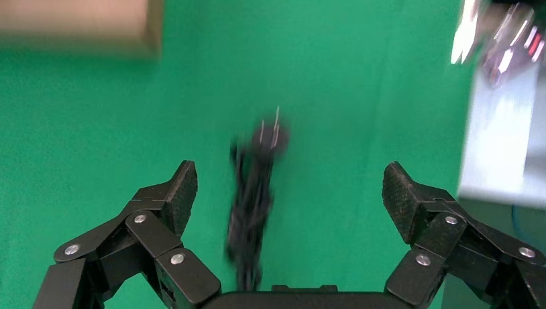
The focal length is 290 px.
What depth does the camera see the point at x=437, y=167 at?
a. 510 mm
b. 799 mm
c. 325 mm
c. 325 mm

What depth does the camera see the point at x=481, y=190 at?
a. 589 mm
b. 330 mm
b. 330 mm

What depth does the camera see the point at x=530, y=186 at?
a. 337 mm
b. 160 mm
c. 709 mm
a. 337 mm

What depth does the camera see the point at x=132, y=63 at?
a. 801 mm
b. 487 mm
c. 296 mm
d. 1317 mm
c. 296 mm

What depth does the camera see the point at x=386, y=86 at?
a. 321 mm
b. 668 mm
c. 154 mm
a. 321 mm

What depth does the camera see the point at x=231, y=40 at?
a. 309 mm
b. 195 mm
a. 309 mm

